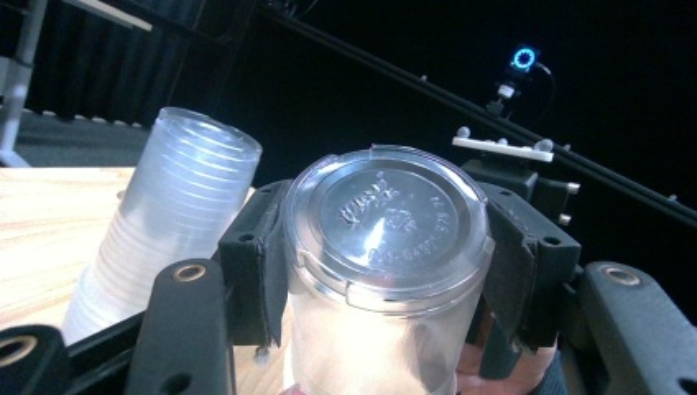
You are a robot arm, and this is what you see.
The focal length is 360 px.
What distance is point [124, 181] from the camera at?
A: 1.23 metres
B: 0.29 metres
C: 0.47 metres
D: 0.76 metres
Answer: C
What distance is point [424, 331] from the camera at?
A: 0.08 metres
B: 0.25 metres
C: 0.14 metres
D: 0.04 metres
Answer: A
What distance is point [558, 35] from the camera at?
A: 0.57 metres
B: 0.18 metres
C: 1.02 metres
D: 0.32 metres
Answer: C
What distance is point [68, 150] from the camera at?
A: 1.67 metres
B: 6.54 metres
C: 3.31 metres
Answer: A
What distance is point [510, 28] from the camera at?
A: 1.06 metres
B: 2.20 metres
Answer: A
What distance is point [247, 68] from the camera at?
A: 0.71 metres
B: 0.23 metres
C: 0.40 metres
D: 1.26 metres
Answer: D
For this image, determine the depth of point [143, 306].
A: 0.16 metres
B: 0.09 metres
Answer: A
